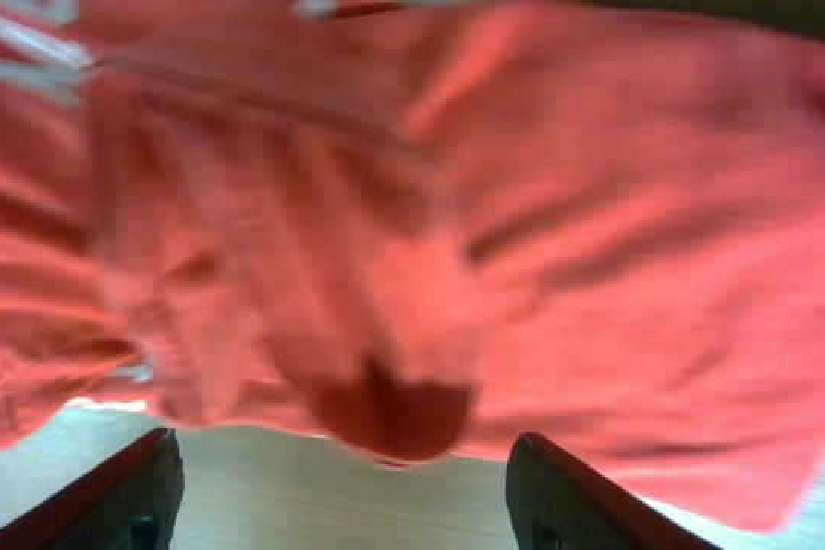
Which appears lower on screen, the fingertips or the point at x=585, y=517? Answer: the point at x=585, y=517
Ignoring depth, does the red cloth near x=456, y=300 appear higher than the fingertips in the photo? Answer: yes
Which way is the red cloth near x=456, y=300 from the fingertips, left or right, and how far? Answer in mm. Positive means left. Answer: -37
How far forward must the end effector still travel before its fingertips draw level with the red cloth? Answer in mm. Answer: 74
